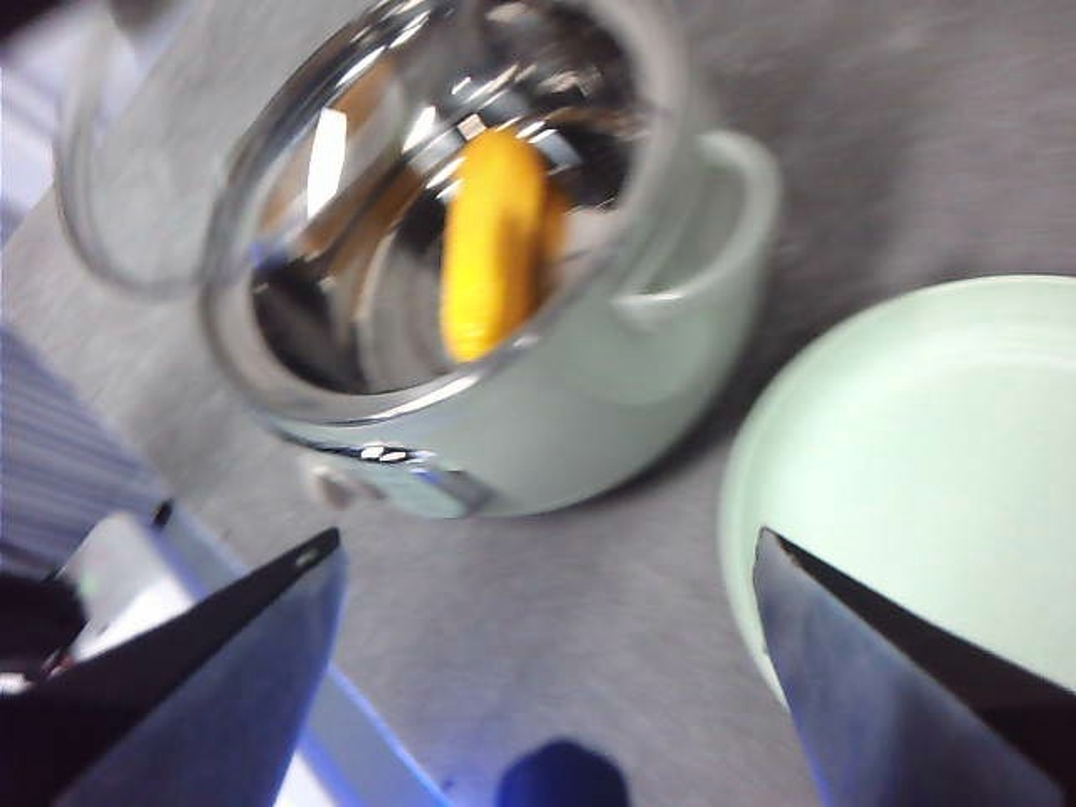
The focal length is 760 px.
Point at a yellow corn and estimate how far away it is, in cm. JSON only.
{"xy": [488, 242], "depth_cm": 35.1}
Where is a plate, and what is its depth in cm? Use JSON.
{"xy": [940, 469], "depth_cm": 30.0}
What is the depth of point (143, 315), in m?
0.641
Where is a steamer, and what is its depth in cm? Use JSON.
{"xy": [555, 406], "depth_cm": 27.4}
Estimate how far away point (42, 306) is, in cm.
73.7
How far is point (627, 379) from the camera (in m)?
0.284
